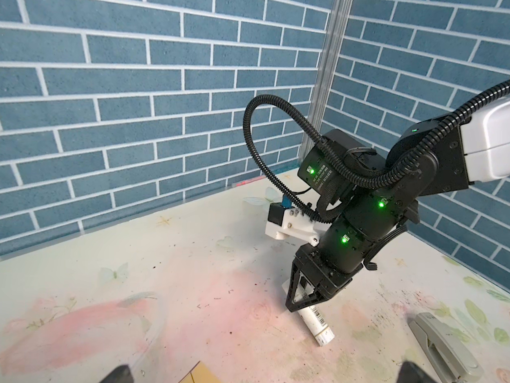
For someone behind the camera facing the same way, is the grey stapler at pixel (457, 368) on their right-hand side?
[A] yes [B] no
A
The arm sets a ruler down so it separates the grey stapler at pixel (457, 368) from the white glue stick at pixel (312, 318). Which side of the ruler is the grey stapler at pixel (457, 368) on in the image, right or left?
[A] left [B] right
B
